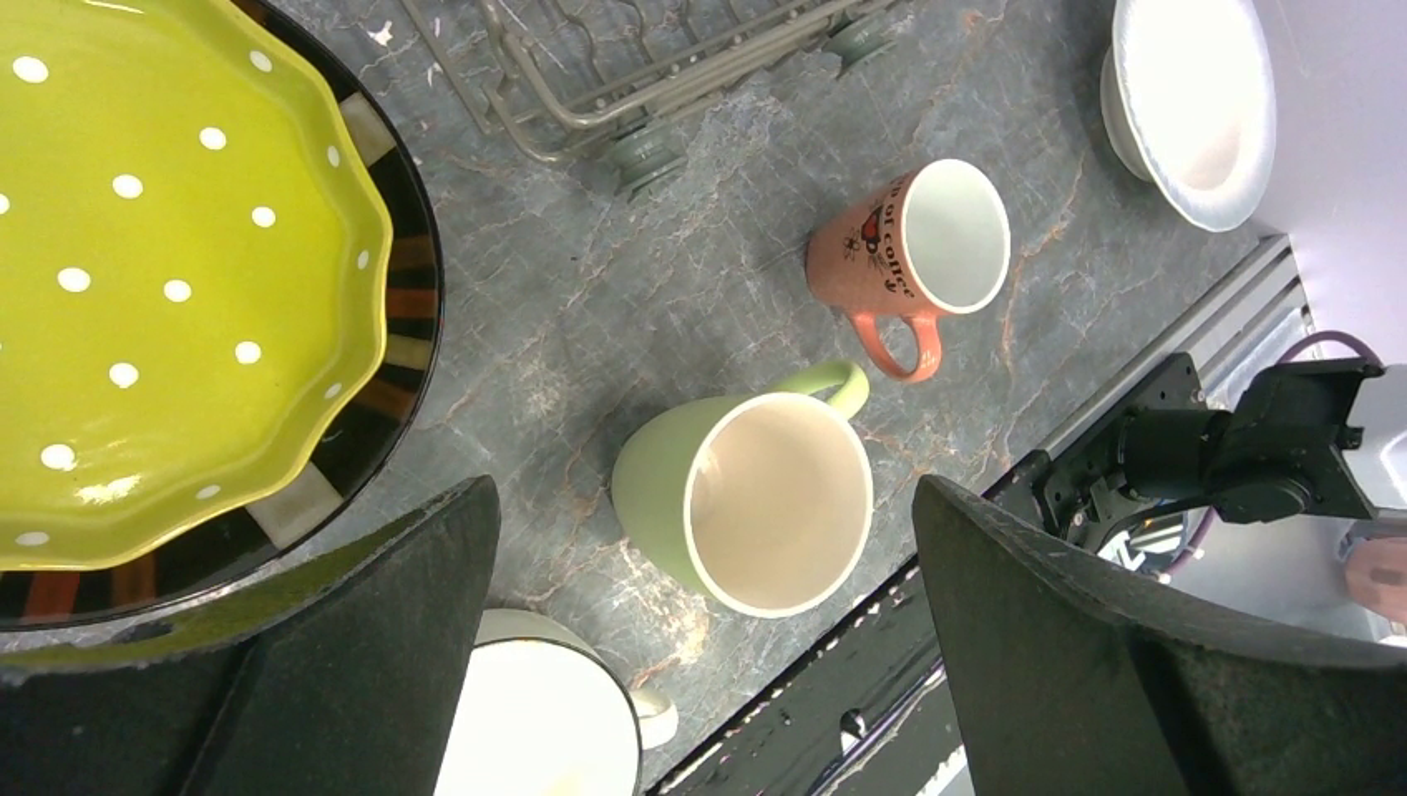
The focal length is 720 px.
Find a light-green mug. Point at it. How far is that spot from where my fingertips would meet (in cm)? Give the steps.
Where the fingertips would meet: at (705, 490), depth ≈ 14.9 cm
Light-green mug: at (740, 480), depth ≈ 33.6 cm
Ahead = object depth − fingertip depth = 33.6 − 14.9 = 18.7 cm
Right of the fingertips ≈ 1.4 cm
Down from the fingertips ≈ 1.9 cm
Straight-line distance = √(ahead² + right² + down²) = √(18.7² + 1.4² + 1.9²) = 18.8 cm
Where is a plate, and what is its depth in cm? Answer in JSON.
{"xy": [198, 223], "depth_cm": 23.8}
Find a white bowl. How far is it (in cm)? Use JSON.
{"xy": [1185, 78], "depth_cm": 54.9}
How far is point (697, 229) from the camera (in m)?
0.358
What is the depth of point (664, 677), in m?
0.345
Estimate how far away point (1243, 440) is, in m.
0.411
